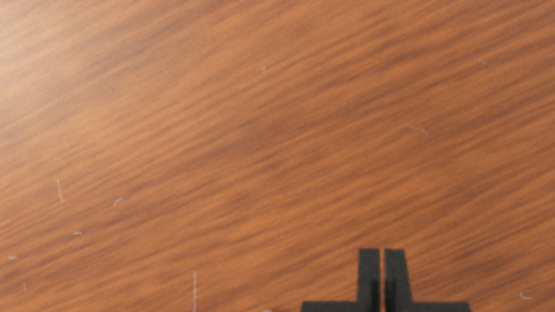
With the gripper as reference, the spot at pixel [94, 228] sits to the left.
